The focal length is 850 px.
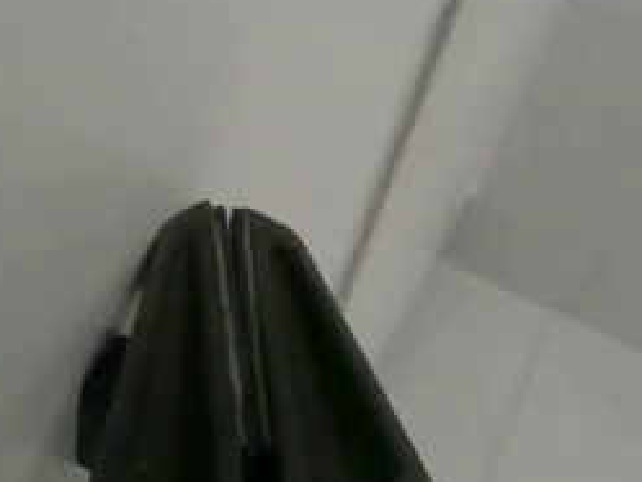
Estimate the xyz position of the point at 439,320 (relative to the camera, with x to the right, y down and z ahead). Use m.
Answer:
(0.158, 0.112, 1.222)

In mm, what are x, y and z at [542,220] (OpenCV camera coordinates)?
(284, -25, 1191)

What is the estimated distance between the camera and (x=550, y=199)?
117.0cm

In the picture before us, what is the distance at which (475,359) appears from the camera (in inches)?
46.65

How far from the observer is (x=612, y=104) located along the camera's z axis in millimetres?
1075

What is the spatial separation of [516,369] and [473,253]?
0.567ft

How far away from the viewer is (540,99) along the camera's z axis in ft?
3.604

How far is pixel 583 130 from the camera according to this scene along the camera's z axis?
1106 mm

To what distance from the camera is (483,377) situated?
1.164 m

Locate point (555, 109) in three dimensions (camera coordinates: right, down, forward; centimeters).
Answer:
(27.8, -15.9, 110.4)

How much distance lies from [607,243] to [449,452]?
34.9 centimetres

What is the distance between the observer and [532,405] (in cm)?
115.3

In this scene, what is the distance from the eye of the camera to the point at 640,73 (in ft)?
3.427

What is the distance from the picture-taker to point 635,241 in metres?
1.157
